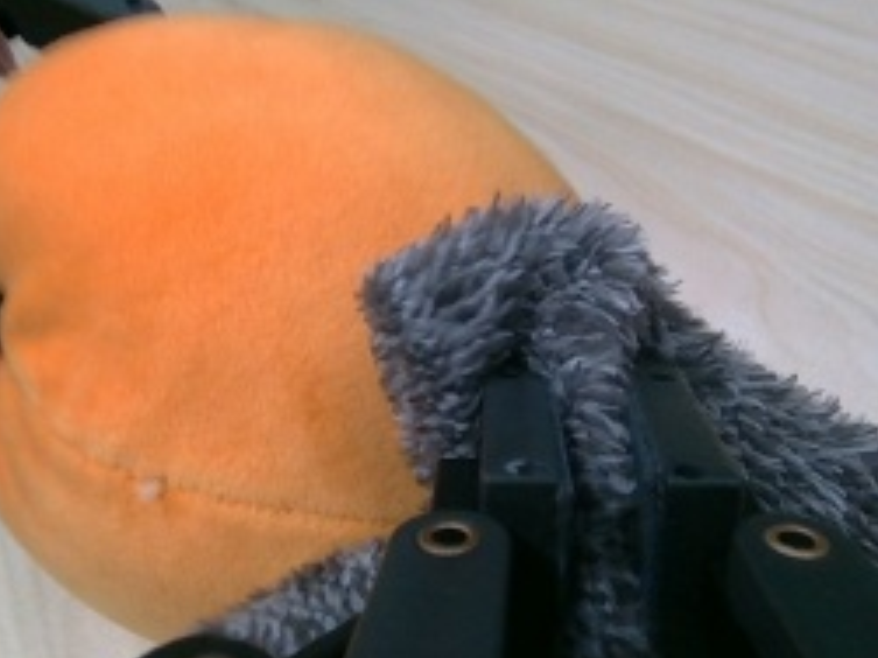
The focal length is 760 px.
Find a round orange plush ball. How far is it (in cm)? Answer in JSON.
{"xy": [211, 159], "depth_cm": 12.2}
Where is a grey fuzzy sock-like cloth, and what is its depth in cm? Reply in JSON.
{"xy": [533, 281], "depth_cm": 10.1}
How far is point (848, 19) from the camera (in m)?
0.272
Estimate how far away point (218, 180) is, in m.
0.121
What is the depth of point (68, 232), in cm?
11.9
